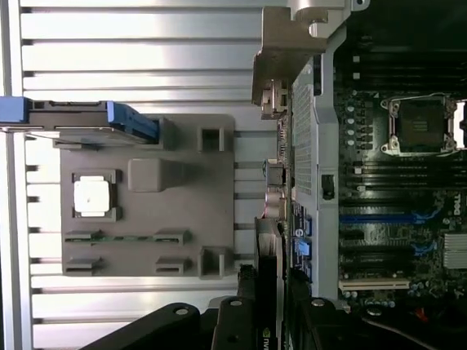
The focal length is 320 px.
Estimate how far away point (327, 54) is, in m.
0.264
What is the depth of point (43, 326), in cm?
41.9
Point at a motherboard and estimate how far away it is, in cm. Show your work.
Location: (429, 120)
Edges: (426, 54), (426, 298)
Apparent size = 298 − 54 = 244 px
Actual size ≈ 30.9 cm
Depth = focal length × actual size / apparent size = 320 × 30.9 / 244 = 40.5 cm
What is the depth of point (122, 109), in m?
0.264
